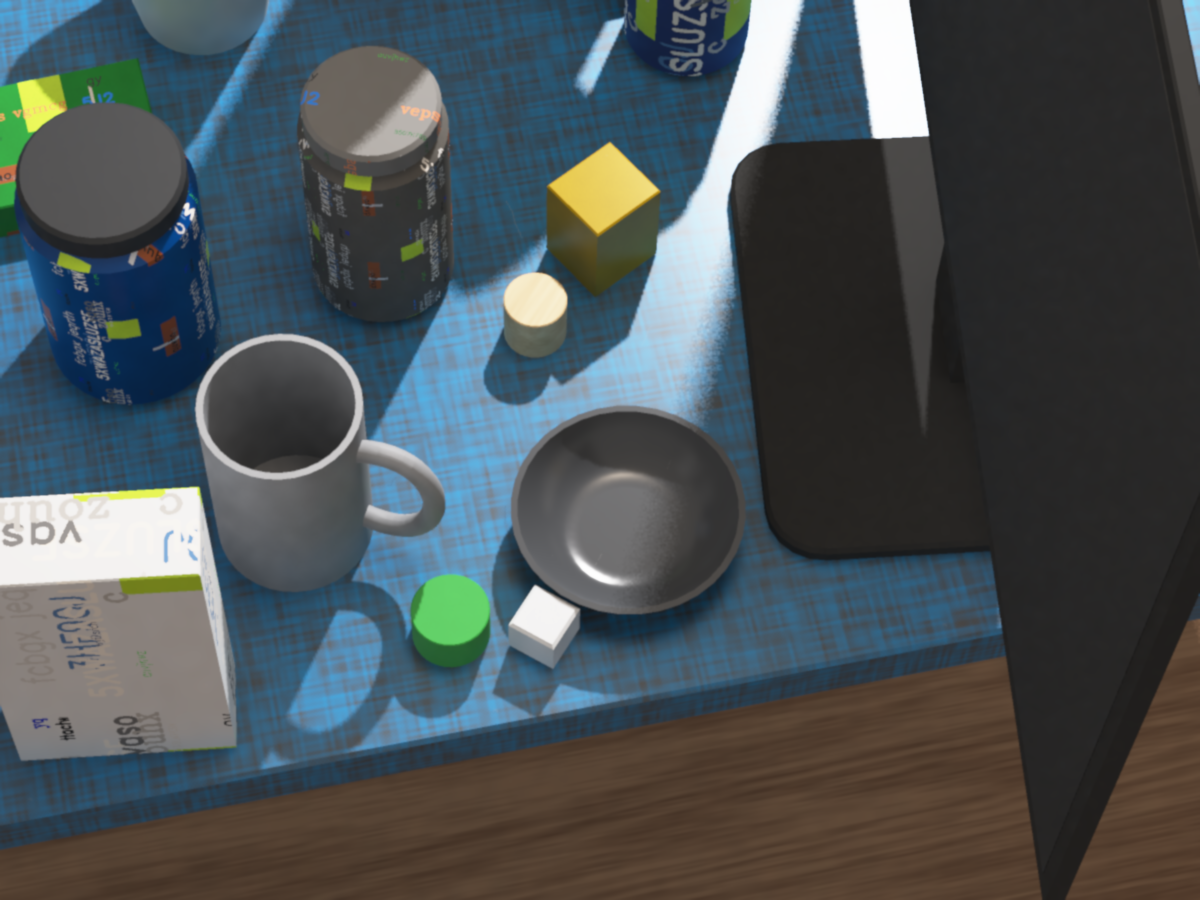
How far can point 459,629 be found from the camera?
4.345 ft

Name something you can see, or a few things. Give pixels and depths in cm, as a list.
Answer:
- bowl [628, 509]: 137.5 cm
- jar [377, 183]: 132.0 cm

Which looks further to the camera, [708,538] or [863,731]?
[863,731]

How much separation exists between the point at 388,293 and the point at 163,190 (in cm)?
14.1

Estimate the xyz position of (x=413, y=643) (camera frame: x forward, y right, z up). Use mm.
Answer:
(1346, -82, -85)

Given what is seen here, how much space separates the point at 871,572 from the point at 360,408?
248mm

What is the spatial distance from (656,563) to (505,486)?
7.9 centimetres

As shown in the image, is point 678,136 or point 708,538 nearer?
point 708,538

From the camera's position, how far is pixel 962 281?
130.0cm

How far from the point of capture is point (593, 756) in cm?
197.1

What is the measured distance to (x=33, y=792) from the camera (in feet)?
4.294

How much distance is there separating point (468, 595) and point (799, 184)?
0.270m

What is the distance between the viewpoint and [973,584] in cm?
136.5

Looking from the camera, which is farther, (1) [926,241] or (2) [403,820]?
(2) [403,820]

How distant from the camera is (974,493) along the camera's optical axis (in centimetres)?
137.6

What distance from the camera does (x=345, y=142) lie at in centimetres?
130.8

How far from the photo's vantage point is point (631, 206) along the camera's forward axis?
139.3 cm

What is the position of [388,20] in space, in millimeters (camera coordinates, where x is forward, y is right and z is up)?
(1506, -104, 210)
